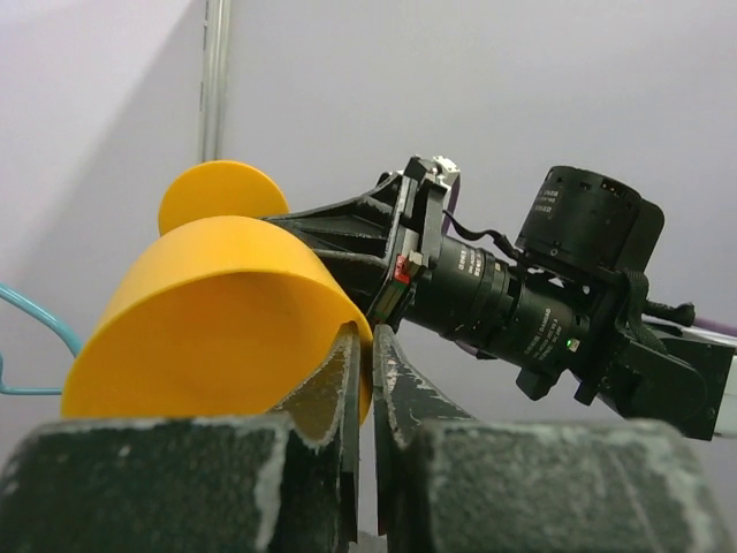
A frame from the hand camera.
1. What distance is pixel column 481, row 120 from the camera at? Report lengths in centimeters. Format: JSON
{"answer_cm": 65.7}
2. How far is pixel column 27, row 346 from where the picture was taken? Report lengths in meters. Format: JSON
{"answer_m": 0.570}
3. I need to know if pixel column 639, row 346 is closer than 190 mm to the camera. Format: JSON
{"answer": false}
